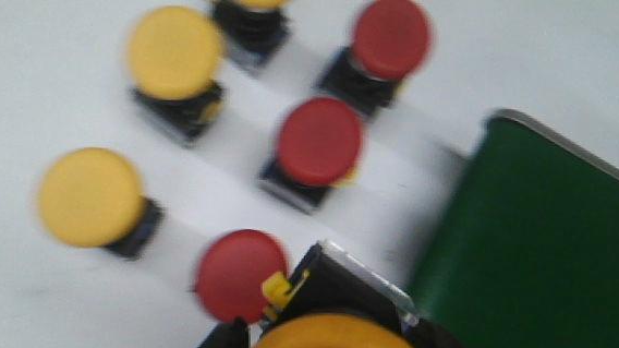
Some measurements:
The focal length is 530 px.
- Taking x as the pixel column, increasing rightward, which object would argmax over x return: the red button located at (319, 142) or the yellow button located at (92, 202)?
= the red button
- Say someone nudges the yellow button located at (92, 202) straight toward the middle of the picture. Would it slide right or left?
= right
